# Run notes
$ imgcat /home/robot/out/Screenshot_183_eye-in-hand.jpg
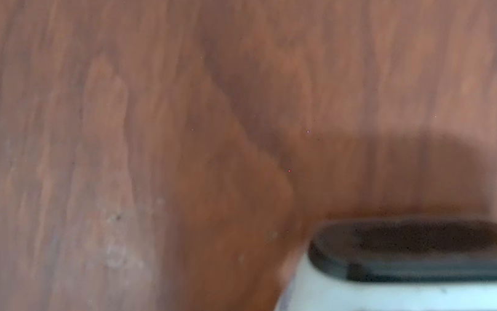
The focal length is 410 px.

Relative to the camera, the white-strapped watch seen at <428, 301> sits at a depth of 8.0 cm.
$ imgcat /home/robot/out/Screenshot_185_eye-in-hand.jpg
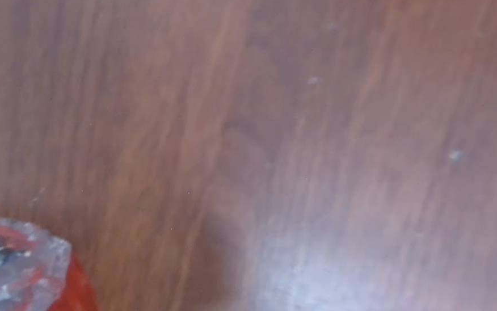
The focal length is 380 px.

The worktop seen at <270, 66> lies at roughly 11.4 cm from the camera.
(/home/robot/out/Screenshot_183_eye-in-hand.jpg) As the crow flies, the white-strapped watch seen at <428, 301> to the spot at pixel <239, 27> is 6.3 cm.
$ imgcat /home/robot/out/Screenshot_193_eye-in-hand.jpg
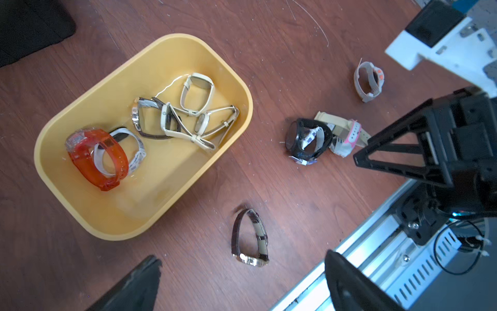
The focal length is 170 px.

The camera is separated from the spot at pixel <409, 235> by 28.1 cm.
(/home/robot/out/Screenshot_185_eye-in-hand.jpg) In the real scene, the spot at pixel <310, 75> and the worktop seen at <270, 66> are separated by 1.2 cm, point to point.
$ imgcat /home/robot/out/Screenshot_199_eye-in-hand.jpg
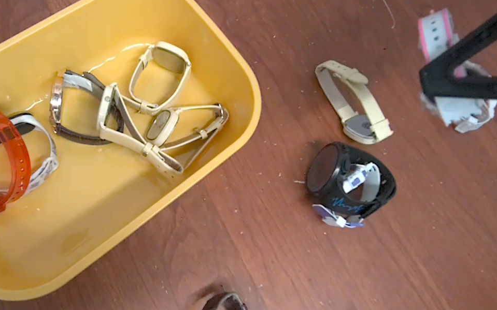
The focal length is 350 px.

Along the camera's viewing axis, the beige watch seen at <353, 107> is 37.8 cm out.
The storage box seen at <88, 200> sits 27.0 cm from the camera.
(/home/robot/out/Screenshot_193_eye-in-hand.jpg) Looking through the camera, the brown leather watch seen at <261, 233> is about 25.1 cm away.
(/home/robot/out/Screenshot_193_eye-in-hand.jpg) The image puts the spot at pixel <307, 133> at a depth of 26.2 cm.
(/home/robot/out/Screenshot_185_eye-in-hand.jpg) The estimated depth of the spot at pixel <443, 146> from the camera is 12.9 cm.
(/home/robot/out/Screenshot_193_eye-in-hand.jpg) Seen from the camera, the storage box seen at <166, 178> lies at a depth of 26.4 cm.
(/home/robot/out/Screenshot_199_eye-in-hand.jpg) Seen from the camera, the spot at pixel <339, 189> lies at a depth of 29.9 cm.
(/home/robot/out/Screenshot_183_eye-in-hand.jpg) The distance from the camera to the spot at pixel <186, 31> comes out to 8.5 cm.
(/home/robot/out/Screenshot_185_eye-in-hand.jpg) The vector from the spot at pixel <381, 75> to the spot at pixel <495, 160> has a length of 4.3 cm.
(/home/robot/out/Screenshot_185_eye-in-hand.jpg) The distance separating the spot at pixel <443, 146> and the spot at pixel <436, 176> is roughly 0.8 cm.
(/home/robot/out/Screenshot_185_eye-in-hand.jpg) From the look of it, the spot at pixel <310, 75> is 11.7 cm from the camera.
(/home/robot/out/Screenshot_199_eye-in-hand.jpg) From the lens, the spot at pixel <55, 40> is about 26.0 cm away.
